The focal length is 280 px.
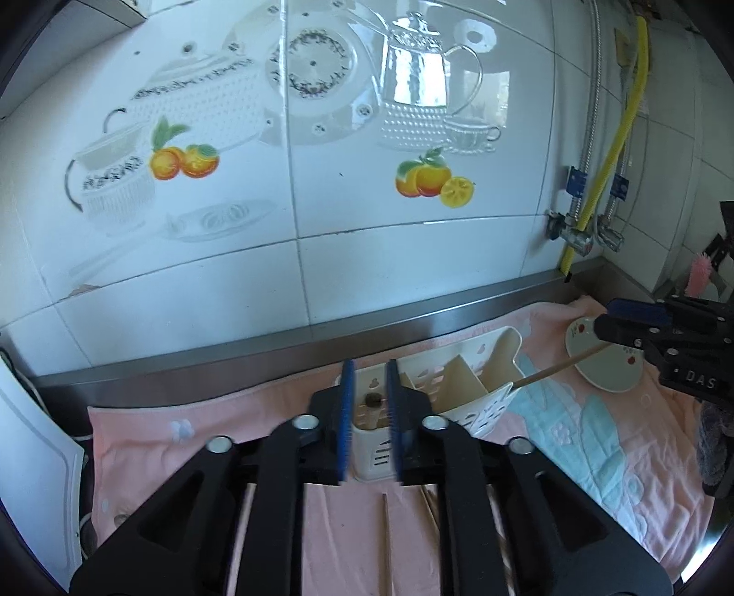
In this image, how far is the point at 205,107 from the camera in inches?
6.28

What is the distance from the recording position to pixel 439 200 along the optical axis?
0.288m

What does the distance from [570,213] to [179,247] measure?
1.636 ft

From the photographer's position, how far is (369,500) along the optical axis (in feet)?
0.834

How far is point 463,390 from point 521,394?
0.174m

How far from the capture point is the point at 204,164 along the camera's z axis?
18.8 cm

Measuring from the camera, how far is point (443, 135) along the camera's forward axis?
0.244 metres

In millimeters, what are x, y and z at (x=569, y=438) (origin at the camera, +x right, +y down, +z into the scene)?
(286, 202, 291)

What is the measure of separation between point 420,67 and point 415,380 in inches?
12.01

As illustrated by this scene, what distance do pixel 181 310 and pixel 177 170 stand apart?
0.479 ft

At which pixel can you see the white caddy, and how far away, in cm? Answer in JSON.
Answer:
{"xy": [461, 390], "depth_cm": 26.8}

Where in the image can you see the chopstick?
(373, 400)

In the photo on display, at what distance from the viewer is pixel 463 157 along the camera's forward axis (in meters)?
0.265

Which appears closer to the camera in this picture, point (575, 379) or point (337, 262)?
point (337, 262)

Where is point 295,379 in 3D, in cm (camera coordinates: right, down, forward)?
(-8.7, 9.7, 31.3)

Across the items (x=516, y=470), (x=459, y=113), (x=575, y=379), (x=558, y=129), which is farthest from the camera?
(x=575, y=379)

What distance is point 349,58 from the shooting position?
17.5cm

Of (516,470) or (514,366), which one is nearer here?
(516,470)

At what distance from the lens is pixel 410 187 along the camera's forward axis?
26.8 centimetres
